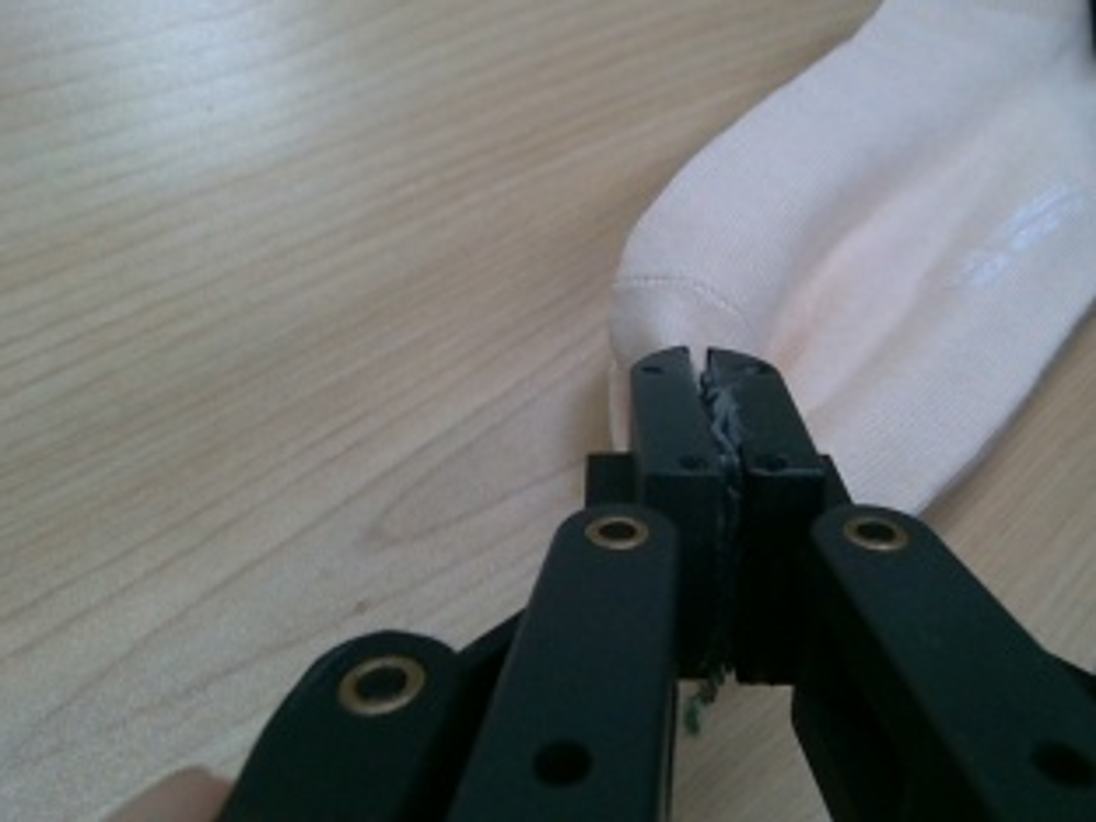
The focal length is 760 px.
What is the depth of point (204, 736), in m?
0.101
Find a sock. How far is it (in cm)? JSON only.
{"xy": [887, 239], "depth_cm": 15.7}
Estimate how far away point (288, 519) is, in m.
0.118
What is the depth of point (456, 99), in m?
0.173
